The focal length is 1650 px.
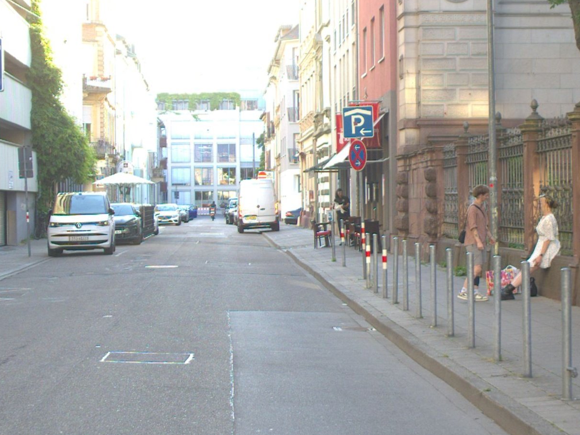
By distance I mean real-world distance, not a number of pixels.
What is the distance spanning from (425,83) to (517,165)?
12.6m

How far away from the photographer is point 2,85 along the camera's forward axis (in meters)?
46.6

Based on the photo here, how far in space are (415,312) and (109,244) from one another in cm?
2696

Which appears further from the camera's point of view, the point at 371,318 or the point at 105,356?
the point at 371,318

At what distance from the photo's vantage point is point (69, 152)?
213ft

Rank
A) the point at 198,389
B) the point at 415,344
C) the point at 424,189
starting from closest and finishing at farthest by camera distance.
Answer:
the point at 198,389, the point at 415,344, the point at 424,189

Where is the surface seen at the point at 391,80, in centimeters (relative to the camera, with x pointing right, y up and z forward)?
(284, 381, 4633)

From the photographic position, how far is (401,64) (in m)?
43.3

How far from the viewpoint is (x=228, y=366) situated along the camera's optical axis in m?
15.8

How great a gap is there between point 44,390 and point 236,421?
7.96 ft

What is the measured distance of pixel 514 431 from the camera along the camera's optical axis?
1178 centimetres

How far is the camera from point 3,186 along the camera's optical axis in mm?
51961

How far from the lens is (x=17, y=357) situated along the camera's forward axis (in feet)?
54.8

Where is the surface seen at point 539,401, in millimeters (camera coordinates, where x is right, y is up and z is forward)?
(1879, -1375, 12479)

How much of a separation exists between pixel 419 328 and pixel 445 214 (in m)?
16.0

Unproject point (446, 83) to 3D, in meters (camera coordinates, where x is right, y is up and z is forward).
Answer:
(3.81, 3.24, 40.17)

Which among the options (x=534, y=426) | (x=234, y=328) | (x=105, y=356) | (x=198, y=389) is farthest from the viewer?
(x=234, y=328)

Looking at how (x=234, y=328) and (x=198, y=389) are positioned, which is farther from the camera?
(x=234, y=328)

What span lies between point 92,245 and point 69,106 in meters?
18.4

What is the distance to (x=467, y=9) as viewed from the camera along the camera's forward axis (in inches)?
1582

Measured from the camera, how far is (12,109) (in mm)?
53233

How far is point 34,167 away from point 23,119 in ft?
7.02

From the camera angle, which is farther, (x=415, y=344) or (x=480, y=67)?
(x=480, y=67)
